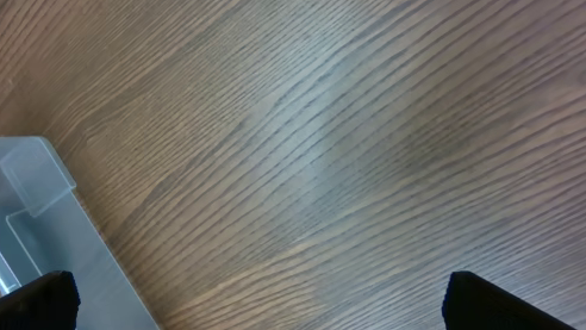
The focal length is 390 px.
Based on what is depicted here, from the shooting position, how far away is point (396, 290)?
1.169ft

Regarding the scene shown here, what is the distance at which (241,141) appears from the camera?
14.03 inches

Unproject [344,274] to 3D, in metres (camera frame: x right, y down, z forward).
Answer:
(0.046, 0.100, 0.362)

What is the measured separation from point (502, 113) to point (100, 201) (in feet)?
1.264

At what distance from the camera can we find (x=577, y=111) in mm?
305

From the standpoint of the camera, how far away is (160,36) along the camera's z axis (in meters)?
0.351

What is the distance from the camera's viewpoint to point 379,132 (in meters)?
0.333

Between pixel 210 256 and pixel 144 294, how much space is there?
0.311 ft

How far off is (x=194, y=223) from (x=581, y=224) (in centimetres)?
32.5

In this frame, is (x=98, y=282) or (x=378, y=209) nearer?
(x=378, y=209)

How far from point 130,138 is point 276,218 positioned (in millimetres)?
168

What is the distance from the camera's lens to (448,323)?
100mm

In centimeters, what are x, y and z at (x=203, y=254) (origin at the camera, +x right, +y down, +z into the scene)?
(-9.1, 9.0, 38.6)

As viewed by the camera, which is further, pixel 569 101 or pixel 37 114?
pixel 37 114

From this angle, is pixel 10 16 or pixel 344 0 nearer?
pixel 344 0

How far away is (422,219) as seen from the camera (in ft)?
1.116

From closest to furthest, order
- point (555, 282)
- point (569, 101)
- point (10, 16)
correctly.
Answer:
point (569, 101) → point (555, 282) → point (10, 16)

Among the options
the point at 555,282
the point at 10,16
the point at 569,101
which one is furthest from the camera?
the point at 10,16

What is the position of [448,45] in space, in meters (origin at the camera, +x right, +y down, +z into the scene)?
(0.121, -0.093, 0.311)

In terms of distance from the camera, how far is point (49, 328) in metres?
0.080

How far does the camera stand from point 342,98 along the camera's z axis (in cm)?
33.3

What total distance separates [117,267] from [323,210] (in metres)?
0.235

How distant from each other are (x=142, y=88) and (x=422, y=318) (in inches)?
13.19
